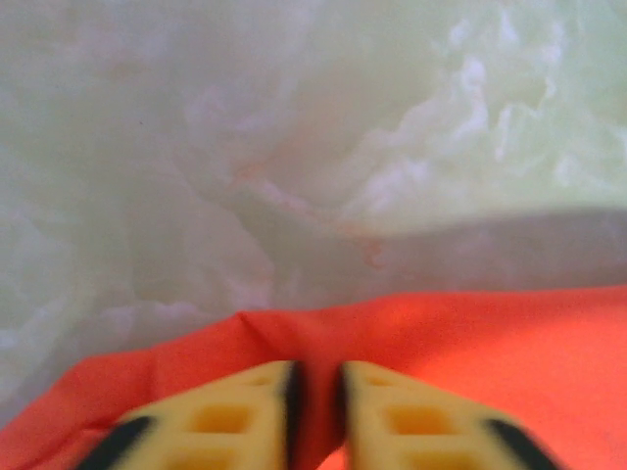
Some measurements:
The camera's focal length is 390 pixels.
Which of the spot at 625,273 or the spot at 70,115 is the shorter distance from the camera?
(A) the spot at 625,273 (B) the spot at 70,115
B
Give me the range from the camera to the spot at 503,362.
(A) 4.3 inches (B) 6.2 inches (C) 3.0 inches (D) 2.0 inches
A
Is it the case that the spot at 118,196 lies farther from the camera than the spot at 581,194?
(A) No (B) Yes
A
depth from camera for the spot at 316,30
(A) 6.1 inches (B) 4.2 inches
B
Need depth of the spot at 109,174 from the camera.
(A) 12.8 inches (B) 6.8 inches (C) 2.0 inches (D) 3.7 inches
D
